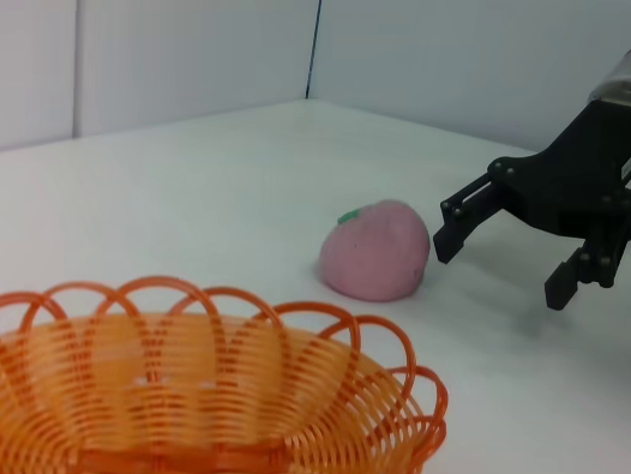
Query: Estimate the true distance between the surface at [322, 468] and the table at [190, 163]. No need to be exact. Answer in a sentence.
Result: The Euclidean distance from the surface at [322, 468] to the table at [190, 163] measures 361 mm.
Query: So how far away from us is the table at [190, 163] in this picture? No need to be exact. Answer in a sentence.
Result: Measured from the camera, the table at [190, 163] is 571 mm away.
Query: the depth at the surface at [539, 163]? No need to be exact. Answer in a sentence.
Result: The distance from the camera to the surface at [539, 163] is 380 mm.
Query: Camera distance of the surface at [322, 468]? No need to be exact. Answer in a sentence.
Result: The surface at [322, 468] is at a depth of 252 mm.
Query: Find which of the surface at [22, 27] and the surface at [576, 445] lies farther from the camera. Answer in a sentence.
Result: Of the surface at [22, 27] and the surface at [576, 445], the one farther from the camera is the surface at [22, 27].
